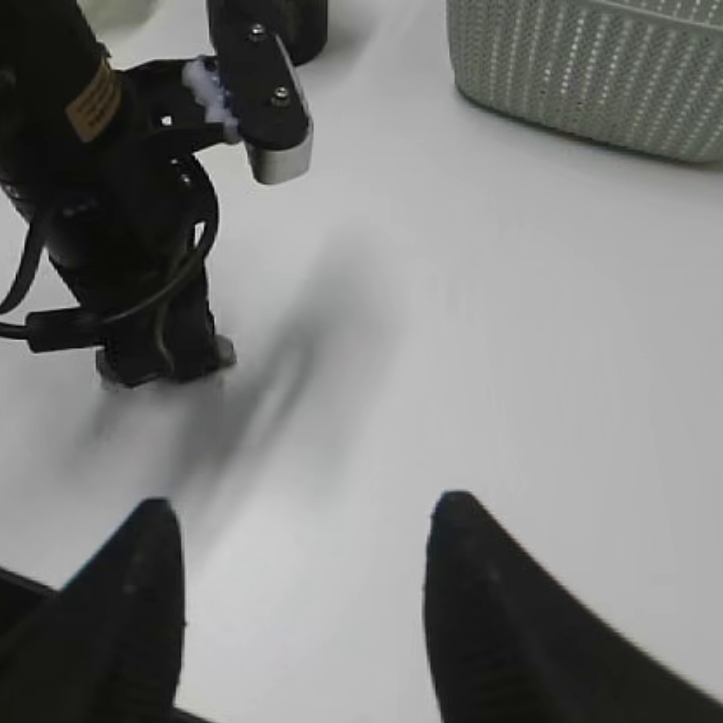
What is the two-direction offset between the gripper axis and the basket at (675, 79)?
190mm right, then 34mm up
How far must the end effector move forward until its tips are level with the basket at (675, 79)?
approximately 352mm
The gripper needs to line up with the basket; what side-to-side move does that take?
190mm right
